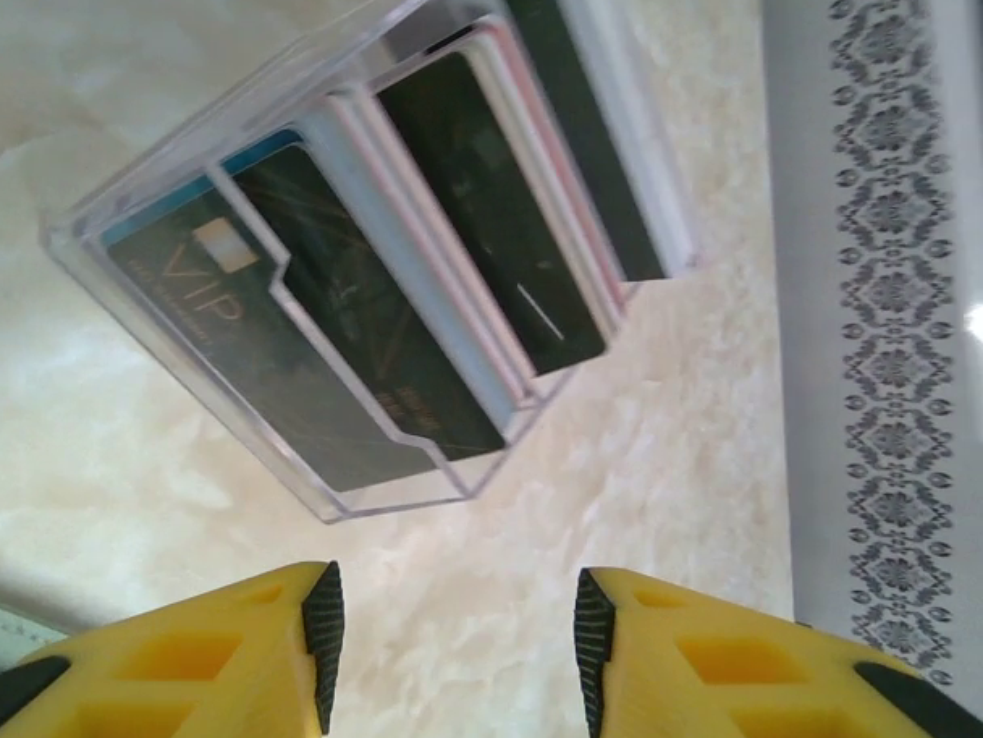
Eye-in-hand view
In this wrist-cam shot, is the frontmost dark card located at (338, 277) on the left or the right side of the fingers? Answer in a sentence.

The frontmost dark card located at (338, 277) lies to the gripper's left.

What's the approach-axis offset to the frontmost dark card located at (338, 277) from the fingertips, in m? Answer in a sentence.

The forward distance from the fingertips along the gripper's axis to the frontmost dark card located at (338, 277) is 0.053 m.

